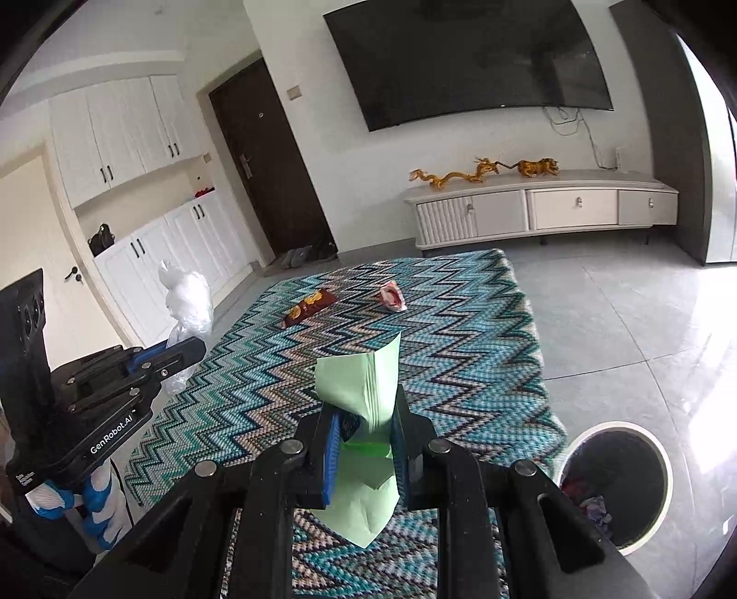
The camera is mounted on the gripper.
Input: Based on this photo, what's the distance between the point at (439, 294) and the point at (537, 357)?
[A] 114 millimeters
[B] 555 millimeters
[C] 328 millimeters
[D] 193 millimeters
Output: [D] 193 millimeters
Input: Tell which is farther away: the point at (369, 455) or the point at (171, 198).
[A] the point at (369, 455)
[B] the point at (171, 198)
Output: [B] the point at (171, 198)
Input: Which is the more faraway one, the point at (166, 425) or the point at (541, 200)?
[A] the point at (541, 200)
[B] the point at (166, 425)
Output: [A] the point at (541, 200)
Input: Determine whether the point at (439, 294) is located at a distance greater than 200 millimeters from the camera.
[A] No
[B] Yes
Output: [B] Yes
